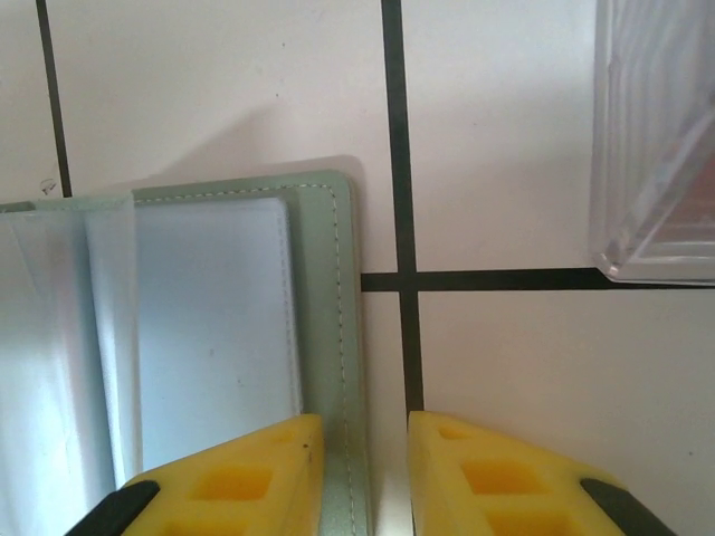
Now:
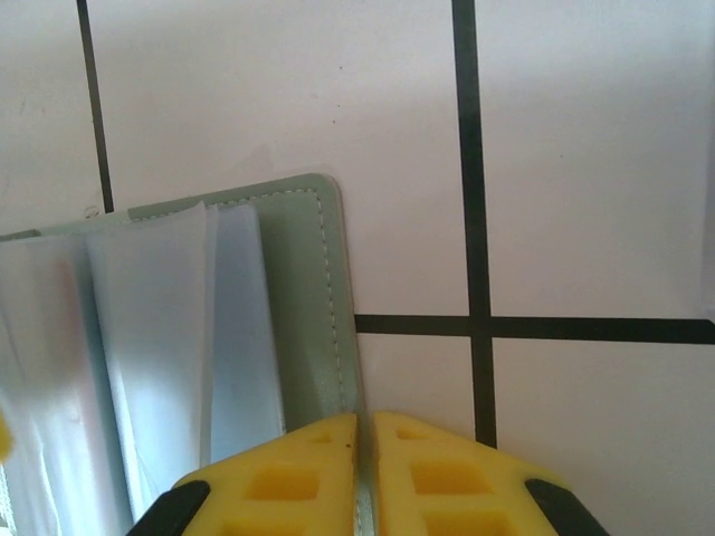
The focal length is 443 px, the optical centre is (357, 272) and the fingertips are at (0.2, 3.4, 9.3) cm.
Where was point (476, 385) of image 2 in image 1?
[405, 337]
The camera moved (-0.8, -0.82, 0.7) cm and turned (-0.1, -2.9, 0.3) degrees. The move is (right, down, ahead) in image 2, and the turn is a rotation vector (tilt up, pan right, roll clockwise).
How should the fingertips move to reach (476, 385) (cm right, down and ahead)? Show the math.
Match in image 1: (405, 337)
Lens distortion: small
With the camera's turn undone = (405, 337) rotated by (0.1, 2.9, -0.3) degrees = (428, 336)
Parallax in y = 336 - 385 = -49 px
Pixels from centre = 336 - 272 = 64 px
Depth = (focal length · move down - pixels from centre · move ahead) / parallax = (443 · (-0.82) - 64 · 0.7) / (-49) = (-363.26 - 44.8) / (-49) = -408.06 / (-49) = 8.3 cm
Right of the camera = (x - centre x) · depth / focal length = (476 - 357) · 8.3 / 443 = 2.2 cm
Down from the camera = (y - centre y) · depth / focal length = (385 - 272) · 8.3 / 443 = 2.1 cm
From the fingertips = (right, down, depth) - fingertips = (2.2, 2.1, 8.3) - (0.2, 3.4, 9.3) = (2.0, -1.3, -1.0) cm
Would the fingertips close on that exact spot? maybe
